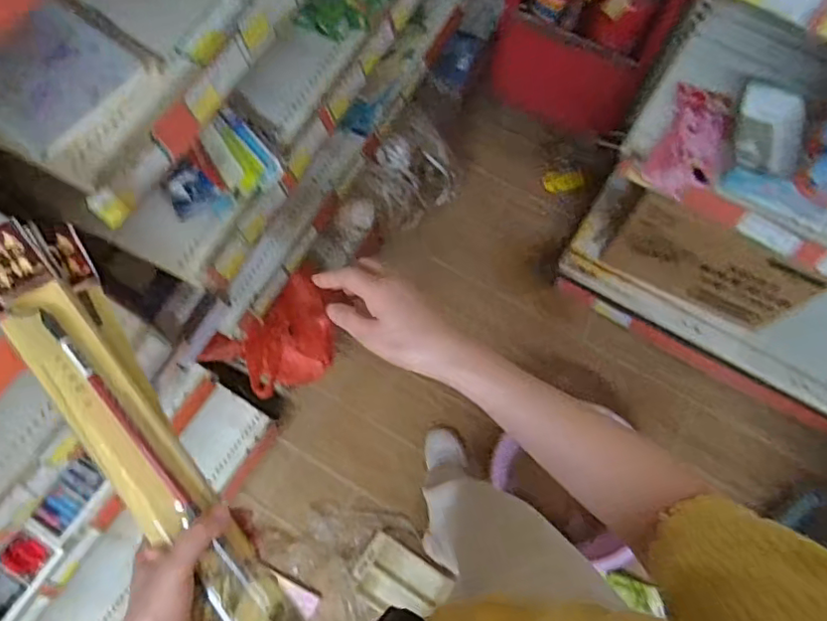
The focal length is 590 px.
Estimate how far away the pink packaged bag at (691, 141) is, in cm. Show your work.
Opposite edges: (717, 93), (668, 196)
Physical span ≈ 20.8 cm
Span in pixels = √((717 − 668)² + (196 − 93)²) = 114 px
Distance = focal length × physical span / span in pixels = 590 × 20.8 / 114 = 107.6 cm
